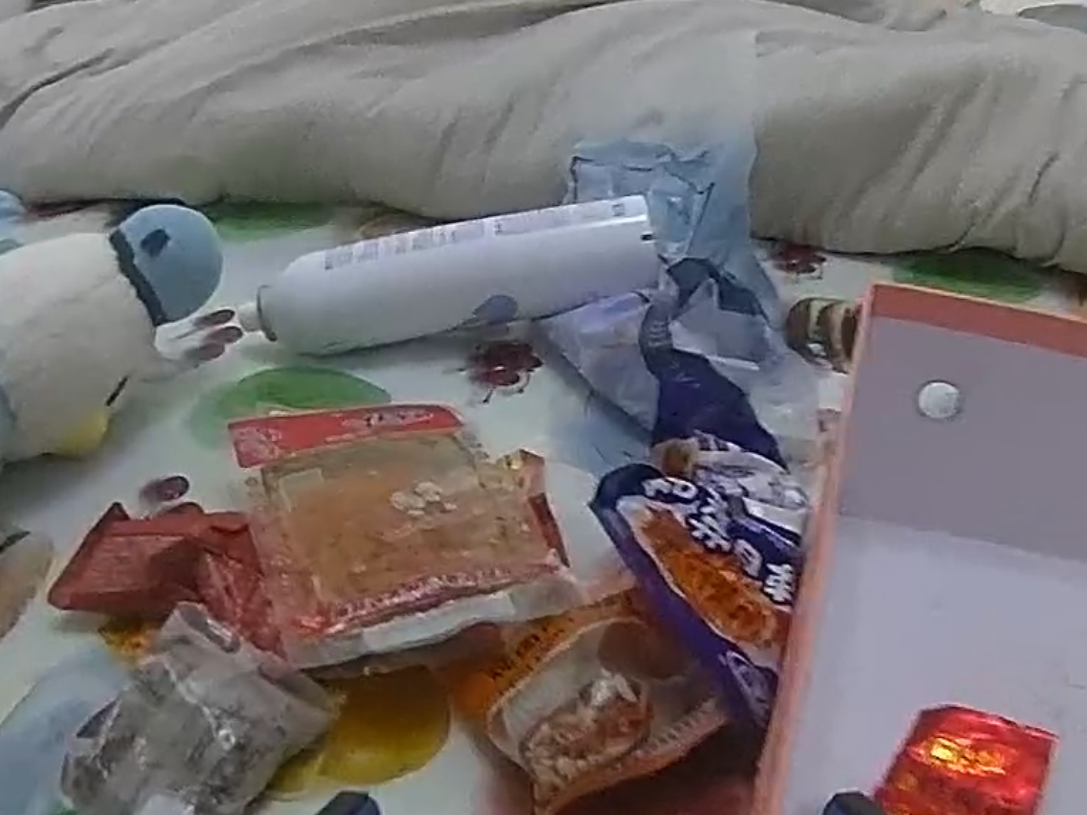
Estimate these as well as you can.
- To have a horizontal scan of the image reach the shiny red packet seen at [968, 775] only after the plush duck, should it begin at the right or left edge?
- Left
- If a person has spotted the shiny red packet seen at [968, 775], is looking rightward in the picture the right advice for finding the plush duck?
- No
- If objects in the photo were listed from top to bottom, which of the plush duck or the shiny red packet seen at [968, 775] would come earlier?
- The plush duck
